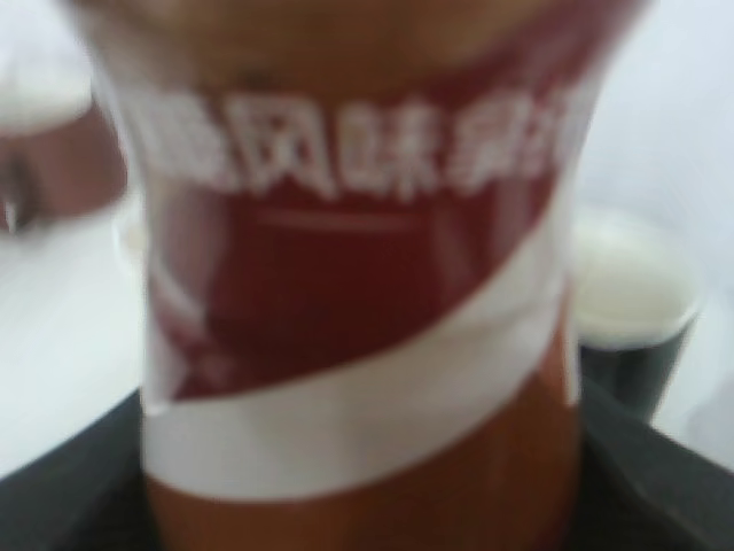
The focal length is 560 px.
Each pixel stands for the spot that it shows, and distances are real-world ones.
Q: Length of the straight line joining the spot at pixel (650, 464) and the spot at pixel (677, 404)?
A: I'd say 246 millimeters.
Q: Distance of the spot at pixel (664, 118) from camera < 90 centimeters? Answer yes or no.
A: yes
